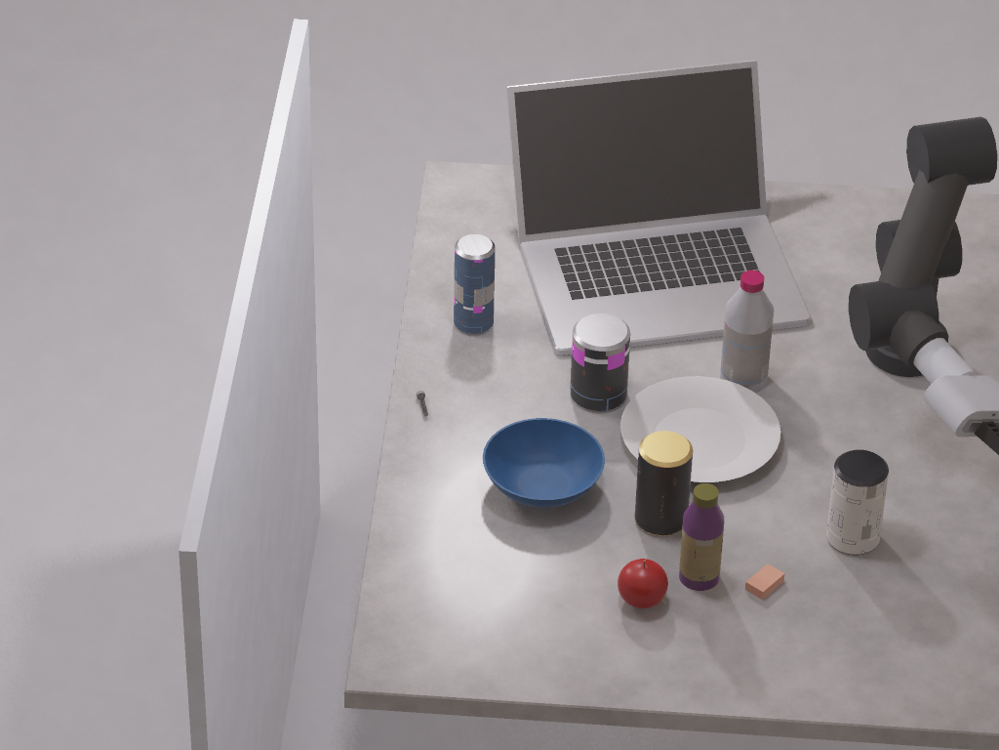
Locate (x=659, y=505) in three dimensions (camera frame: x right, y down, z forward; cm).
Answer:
(19.6, 15.9, 396.6)

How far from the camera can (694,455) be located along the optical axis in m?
4.112

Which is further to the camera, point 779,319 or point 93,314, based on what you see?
point 93,314

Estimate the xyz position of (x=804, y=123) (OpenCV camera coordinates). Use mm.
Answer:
(552, -455, 5868)

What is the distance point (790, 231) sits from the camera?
447.3cm

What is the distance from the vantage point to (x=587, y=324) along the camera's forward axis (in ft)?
13.582

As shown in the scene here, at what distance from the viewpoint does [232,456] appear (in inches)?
154.43

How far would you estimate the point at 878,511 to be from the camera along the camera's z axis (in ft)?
12.940

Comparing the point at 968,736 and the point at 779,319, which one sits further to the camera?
the point at 779,319

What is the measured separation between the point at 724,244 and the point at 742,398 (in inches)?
12.77

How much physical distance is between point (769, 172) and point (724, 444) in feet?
5.569

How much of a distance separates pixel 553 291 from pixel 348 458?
2.970ft

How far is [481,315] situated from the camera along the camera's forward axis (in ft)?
14.003

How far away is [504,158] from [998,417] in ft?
6.705

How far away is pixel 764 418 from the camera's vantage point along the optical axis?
163.41 inches

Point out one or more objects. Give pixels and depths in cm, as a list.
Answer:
- bottle (747, 334): 414.4 cm

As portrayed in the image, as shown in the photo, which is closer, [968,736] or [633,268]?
[968,736]

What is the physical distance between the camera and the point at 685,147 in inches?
174.84
